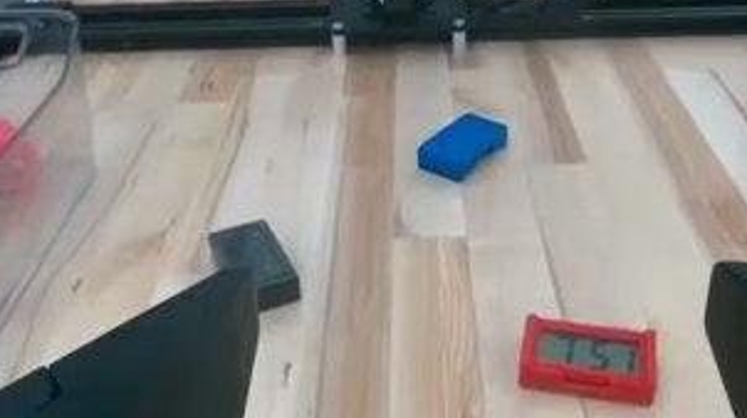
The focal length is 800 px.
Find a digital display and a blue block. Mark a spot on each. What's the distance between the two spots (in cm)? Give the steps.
Digital display: at (567, 349), depth: about 38.7 cm
Blue block: at (473, 137), depth: about 55.9 cm
Gap across the image: about 11.3 cm
Depth gap = 55.9 - 38.7 = 17.2 cm
Distance = sqrt(gap across the image^2 + depth gap^2) = sqrt(11.3^2 + 17.2^2) = 20.6 cm
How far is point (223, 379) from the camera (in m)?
0.091
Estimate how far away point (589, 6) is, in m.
0.766
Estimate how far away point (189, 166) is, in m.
0.562
